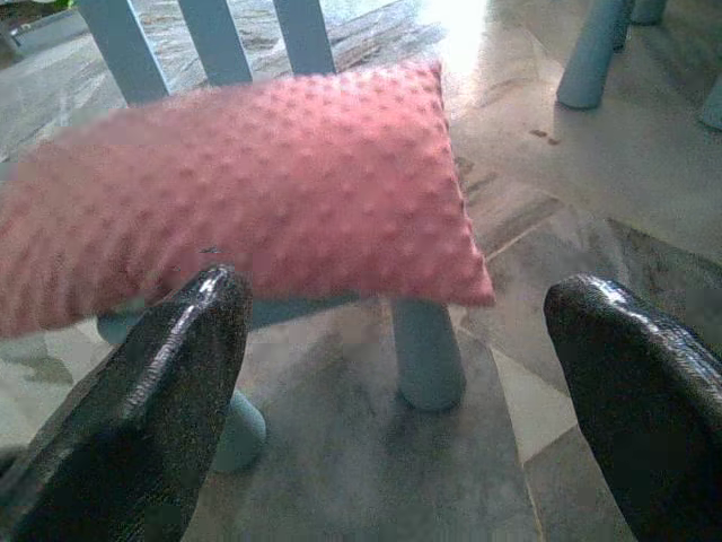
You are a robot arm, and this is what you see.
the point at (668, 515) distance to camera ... 0.07m
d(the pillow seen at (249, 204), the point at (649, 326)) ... 0.27m
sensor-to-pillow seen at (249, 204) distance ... 0.31m
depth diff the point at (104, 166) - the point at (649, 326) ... 0.27m
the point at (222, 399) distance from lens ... 0.08m
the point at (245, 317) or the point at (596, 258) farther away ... the point at (596, 258)
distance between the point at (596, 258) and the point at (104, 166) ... 0.66m
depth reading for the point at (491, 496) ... 0.52m
